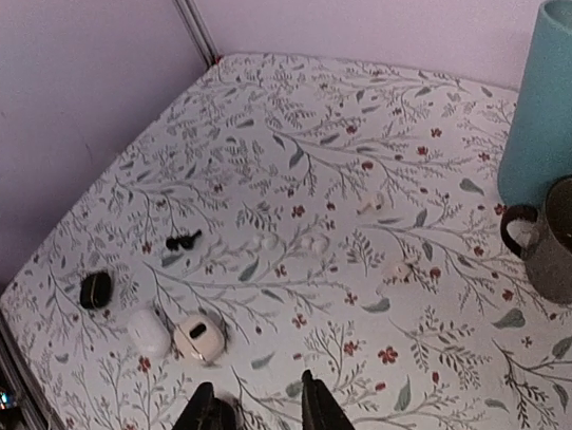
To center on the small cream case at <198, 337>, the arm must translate left.
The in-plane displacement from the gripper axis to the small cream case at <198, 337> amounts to 5.6 cm to the left and 16.7 cm down.
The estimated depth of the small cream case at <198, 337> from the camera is 33.6 cm.
